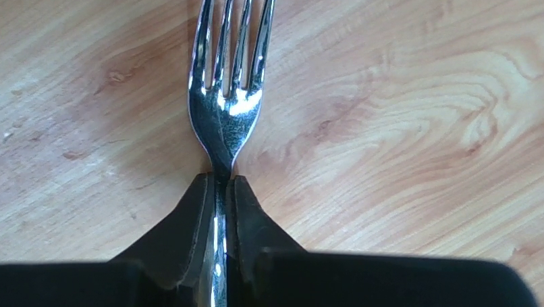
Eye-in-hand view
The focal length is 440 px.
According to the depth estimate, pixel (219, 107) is 13.2cm from the camera.
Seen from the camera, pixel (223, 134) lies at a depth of 13.5cm.
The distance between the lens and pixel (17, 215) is 13.7cm.
